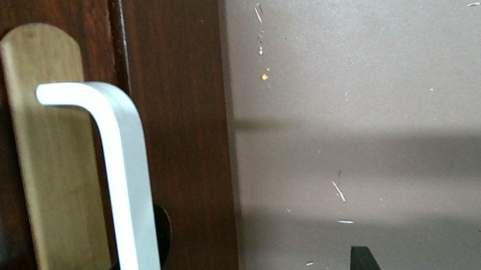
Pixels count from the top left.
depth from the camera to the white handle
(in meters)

0.114

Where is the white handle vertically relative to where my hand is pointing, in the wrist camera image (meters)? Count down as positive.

-0.071

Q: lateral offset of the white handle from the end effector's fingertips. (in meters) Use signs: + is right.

-0.043

